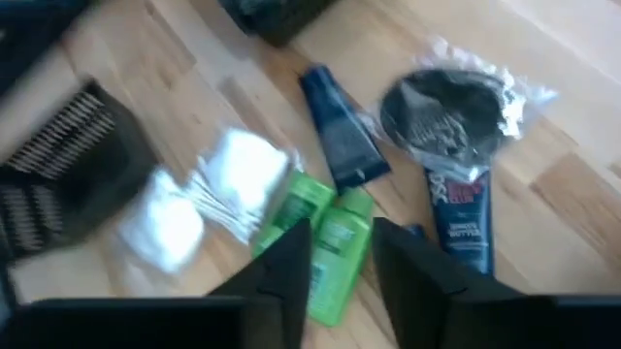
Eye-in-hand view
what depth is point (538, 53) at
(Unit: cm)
The depth of point (538, 53) is 23.3 cm.
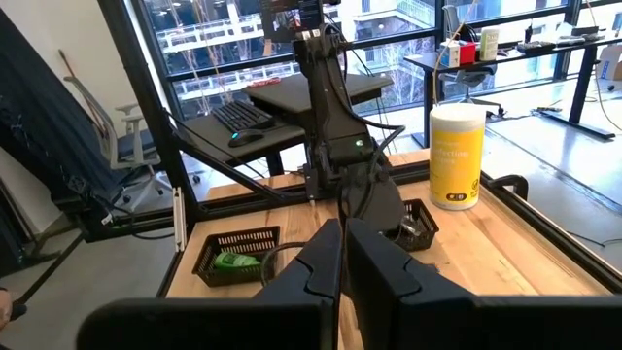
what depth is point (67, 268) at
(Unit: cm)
The depth of point (67, 268) is 214.8 cm.
